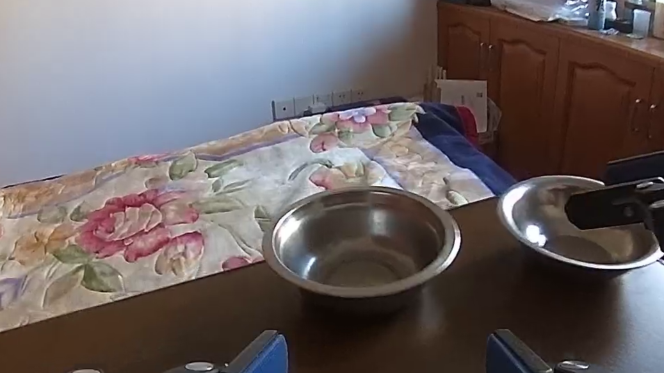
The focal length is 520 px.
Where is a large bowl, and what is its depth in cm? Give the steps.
Location: (359, 249)
Edges: (267, 237), (453, 259)
Apparent size = √((453 − 267)² + (259 − 237)²) = 187 px
Real size ≈ 12.6 cm
Distance = focal length × real size / apparent size = 520 × 12.6 / 187 = 35.0 cm
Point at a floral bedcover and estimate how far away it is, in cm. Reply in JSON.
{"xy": [1, 259], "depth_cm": 81.2}
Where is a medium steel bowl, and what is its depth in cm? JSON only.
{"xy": [530, 208], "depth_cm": 39.8}
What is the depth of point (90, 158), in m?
1.773
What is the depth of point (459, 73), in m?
2.110
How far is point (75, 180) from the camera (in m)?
1.112
